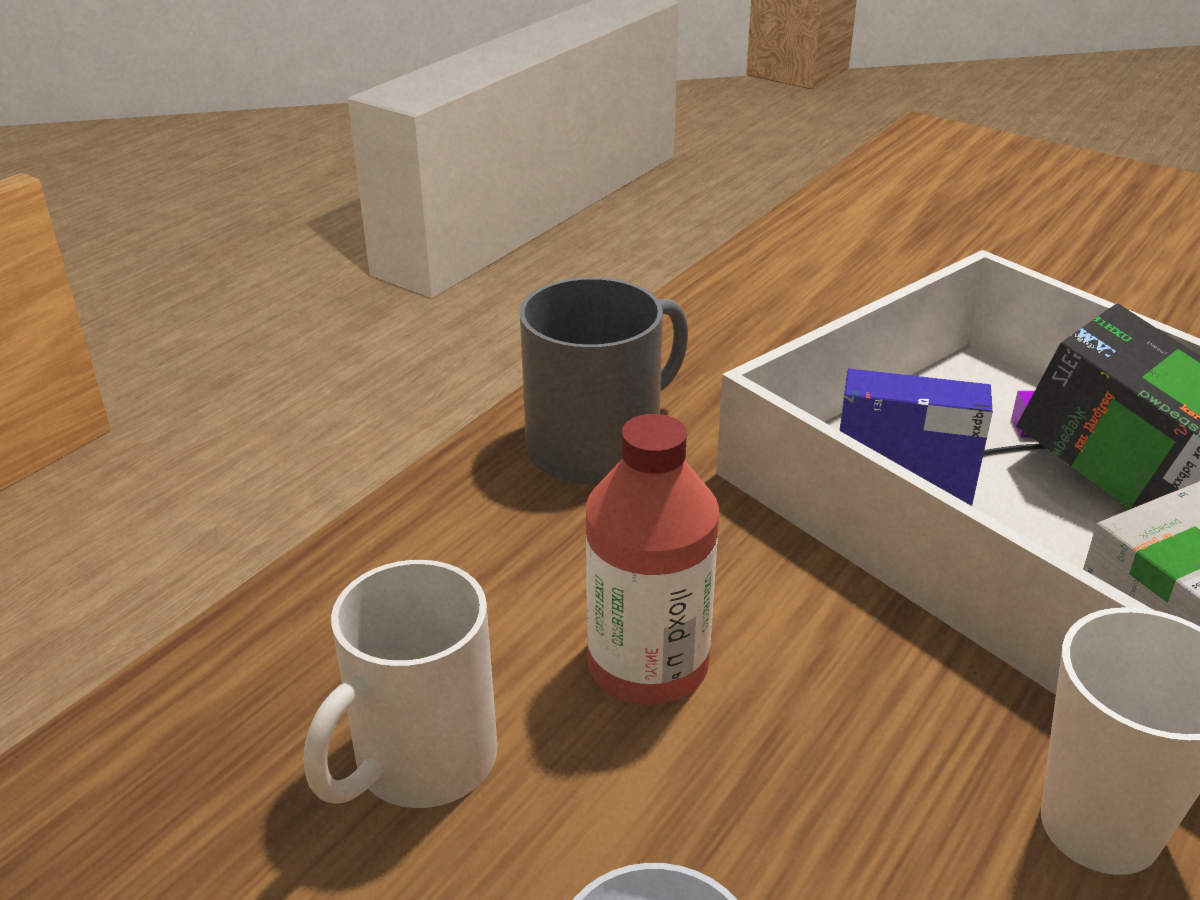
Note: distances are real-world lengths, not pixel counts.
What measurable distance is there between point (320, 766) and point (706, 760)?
0.187 meters

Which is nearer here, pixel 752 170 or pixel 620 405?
pixel 620 405

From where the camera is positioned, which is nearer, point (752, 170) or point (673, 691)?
point (673, 691)

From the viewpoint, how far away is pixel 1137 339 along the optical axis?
73.2cm

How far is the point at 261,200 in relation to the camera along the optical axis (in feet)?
9.203

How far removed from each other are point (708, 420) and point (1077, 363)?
23.9cm

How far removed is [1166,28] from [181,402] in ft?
10.126

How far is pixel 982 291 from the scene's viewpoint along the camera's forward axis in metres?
0.882

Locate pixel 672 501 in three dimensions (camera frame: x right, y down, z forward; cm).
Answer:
(3.4, 2.4, 56.7)

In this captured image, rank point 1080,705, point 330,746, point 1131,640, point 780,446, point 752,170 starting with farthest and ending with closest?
point 752,170 > point 780,446 > point 330,746 > point 1131,640 > point 1080,705

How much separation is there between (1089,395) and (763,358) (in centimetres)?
19.2

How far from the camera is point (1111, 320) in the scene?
742 mm

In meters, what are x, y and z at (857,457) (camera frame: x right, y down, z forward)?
(0.142, 0.004, 0.678)

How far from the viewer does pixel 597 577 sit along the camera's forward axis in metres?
0.595

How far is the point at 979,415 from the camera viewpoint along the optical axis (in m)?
0.697

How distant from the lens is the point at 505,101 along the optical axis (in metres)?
2.396

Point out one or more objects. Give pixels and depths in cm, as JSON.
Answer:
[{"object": "bottle", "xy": [650, 567], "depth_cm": 57.2}]

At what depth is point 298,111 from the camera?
128.77 inches
